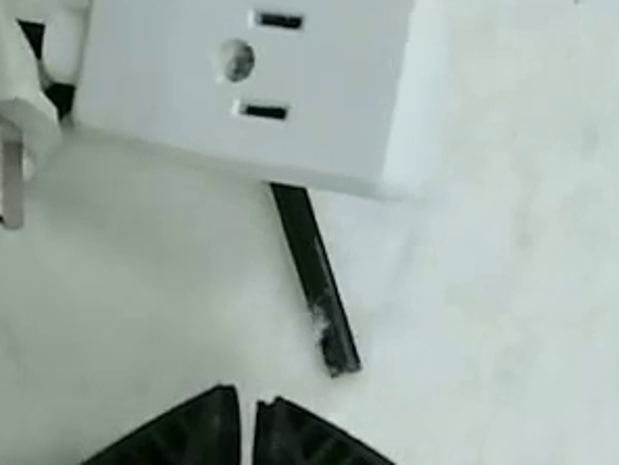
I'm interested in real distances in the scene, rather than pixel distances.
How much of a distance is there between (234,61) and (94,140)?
3.9 cm

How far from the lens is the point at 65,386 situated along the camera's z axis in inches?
5.64

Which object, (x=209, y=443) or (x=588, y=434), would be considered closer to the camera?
(x=209, y=443)

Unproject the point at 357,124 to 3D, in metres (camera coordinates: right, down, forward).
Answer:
(0.006, -0.013, 0.116)

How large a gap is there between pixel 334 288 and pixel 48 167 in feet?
0.162

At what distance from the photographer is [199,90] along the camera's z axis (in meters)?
0.123

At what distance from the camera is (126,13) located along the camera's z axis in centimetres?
12.7

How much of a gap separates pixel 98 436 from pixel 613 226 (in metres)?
0.089

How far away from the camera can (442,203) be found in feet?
0.510

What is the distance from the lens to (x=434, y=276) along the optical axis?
0.501 feet

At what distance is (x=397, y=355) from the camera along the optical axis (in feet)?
0.490

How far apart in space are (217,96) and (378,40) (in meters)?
0.022

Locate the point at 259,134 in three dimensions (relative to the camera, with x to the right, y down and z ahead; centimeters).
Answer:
(-0.6, -1.2, 12.0)

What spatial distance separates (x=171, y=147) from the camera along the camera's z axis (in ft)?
0.407

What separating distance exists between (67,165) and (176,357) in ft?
0.116

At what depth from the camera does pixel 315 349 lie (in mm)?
148

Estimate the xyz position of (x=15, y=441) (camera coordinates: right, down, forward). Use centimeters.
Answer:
(-4.4, 3.2, 14.1)

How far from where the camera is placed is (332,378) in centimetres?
14.7

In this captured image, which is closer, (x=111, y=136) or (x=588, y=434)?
(x=111, y=136)
